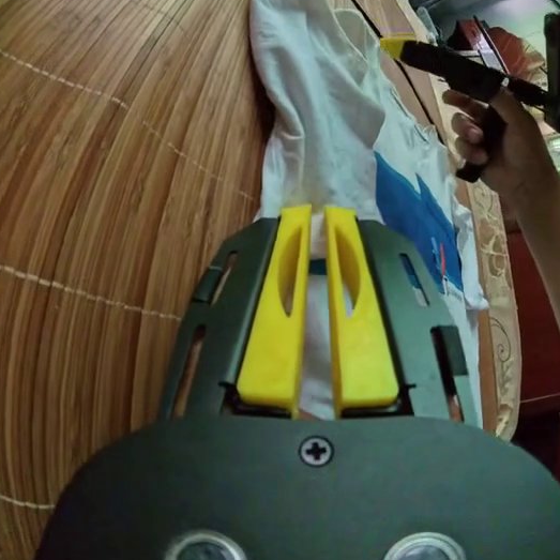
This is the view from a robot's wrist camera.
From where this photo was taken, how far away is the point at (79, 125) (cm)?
about 11.0 centimetres
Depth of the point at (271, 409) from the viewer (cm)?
about 6.9 centimetres
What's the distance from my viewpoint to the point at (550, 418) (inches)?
about 33.5 inches
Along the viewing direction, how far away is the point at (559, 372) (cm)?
about 86.2 centimetres
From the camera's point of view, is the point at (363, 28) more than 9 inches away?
yes
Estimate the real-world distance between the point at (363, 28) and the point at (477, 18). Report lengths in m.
about 2.211 metres
